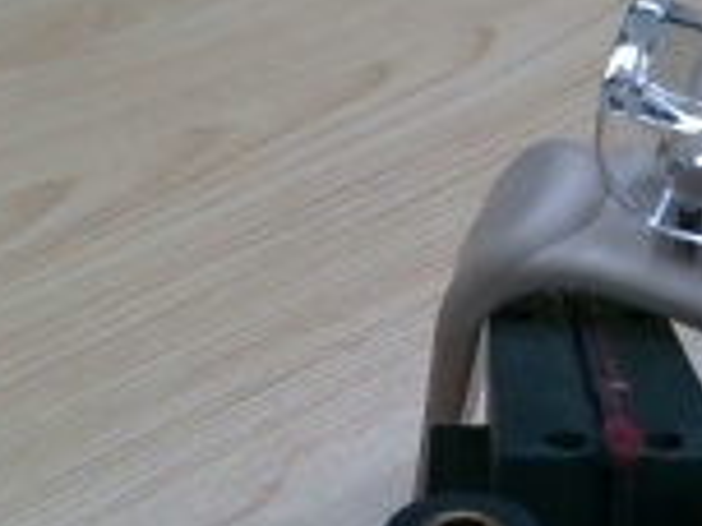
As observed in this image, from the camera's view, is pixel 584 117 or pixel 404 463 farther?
pixel 584 117

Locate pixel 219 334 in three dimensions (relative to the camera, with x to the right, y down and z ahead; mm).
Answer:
(-24, 14, 195)

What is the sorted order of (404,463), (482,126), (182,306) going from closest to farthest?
1. (404,463)
2. (182,306)
3. (482,126)

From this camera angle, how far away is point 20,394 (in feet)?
0.61

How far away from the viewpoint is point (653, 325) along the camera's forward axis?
10.1cm

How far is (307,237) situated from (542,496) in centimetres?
14.0

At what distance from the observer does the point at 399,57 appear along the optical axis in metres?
0.26

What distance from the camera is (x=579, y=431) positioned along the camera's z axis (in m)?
0.08

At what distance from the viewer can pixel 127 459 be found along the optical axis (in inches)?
6.92

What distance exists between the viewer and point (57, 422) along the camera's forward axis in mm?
182

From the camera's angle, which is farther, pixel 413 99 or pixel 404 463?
pixel 413 99

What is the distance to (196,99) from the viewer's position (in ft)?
0.82

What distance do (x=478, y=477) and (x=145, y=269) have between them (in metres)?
0.13

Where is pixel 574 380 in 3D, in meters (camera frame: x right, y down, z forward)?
(0.021, 0.011, 0.091)

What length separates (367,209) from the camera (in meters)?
0.22

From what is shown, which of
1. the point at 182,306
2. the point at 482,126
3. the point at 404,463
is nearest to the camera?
the point at 404,463

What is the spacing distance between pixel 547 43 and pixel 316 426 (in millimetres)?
137

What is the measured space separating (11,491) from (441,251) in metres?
0.09

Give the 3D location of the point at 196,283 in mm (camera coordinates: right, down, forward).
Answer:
(-30, 4, 206)

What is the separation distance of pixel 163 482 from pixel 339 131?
0.10m

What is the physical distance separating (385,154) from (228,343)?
0.212 feet

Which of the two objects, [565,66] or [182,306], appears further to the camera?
[565,66]

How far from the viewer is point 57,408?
0.18 meters
